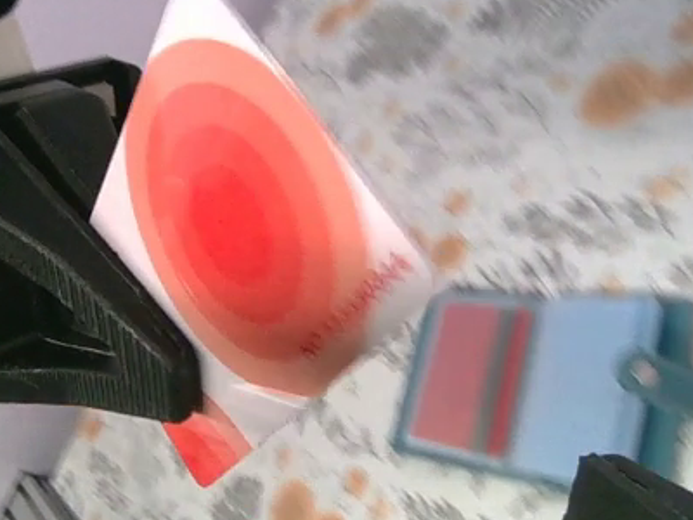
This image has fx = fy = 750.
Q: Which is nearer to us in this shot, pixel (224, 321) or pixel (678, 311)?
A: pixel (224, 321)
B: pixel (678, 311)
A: A
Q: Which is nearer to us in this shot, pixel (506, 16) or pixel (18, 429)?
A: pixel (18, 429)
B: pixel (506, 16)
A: B
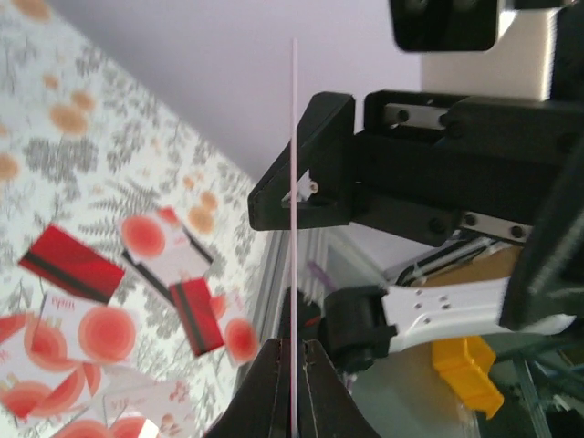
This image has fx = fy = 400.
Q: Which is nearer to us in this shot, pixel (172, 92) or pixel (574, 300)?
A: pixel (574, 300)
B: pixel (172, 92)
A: A
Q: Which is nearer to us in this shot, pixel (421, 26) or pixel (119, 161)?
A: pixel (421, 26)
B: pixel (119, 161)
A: A
